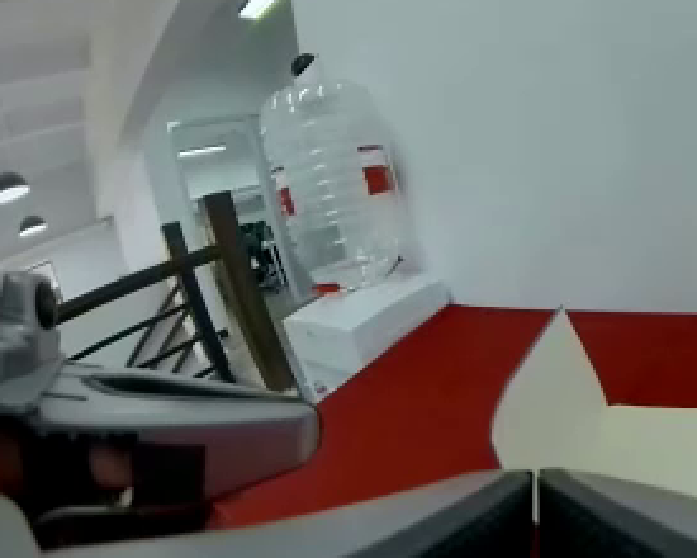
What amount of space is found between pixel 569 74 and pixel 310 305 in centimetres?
74.4

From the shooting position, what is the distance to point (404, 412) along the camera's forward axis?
570 millimetres

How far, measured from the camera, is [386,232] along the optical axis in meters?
0.906

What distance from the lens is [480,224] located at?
790mm

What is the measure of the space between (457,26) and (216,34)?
428.3cm

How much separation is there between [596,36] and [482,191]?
1.233ft

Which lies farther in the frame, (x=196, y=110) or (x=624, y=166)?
(x=196, y=110)

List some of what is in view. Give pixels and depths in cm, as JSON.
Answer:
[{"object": "notebook", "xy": [652, 455], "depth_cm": 27.5}]

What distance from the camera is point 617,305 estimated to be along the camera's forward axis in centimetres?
58.7

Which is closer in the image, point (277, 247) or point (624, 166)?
point (624, 166)

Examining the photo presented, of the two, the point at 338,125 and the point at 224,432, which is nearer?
the point at 224,432

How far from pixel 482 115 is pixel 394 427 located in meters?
0.598

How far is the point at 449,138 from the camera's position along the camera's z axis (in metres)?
0.784

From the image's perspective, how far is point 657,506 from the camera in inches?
2.19

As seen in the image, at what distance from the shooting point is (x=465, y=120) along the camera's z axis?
2.430ft

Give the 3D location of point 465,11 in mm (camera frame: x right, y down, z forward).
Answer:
(185, -538, 663)

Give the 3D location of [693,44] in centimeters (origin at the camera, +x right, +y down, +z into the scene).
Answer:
(46.9, -37.5, 35.8)

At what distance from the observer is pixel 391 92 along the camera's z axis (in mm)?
880
